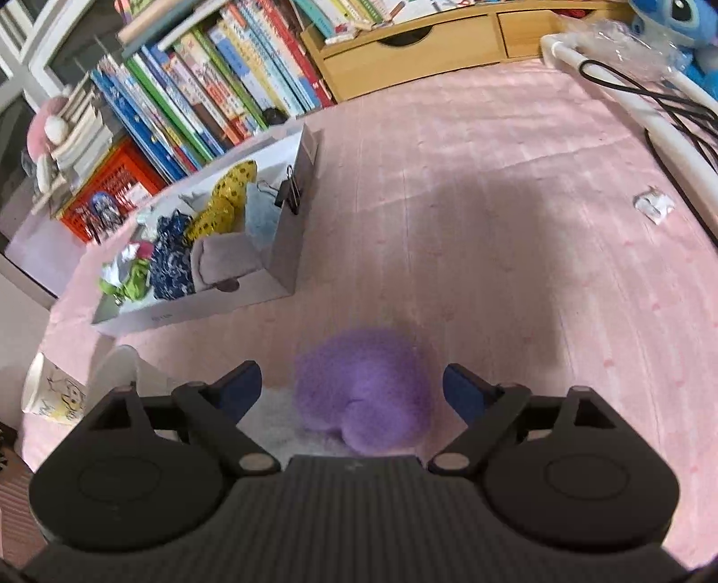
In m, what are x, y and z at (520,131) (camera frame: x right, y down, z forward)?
(0.151, -0.141, 0.257)

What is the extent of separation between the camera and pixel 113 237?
1.888 ft

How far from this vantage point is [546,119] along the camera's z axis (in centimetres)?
25.3

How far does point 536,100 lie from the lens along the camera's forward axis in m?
0.275

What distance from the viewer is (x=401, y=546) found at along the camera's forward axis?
0.123ft

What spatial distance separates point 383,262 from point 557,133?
200 mm

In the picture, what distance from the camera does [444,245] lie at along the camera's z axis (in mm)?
224

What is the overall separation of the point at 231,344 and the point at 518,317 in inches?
8.27

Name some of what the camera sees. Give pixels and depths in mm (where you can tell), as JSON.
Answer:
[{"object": "cable", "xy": [650, 94]}, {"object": "low white box", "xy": [286, 250], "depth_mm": 261}]

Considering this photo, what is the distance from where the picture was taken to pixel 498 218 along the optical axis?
21.7 centimetres

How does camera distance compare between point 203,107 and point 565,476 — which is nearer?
point 565,476

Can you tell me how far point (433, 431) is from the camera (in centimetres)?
15.7

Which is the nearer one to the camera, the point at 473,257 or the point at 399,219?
the point at 473,257

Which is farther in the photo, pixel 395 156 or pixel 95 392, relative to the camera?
pixel 395 156

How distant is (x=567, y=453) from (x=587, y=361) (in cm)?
12.0

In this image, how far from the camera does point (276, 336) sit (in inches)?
9.43

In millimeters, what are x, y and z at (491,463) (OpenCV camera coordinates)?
(27, 35, 55)

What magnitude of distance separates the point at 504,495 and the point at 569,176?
0.806 ft
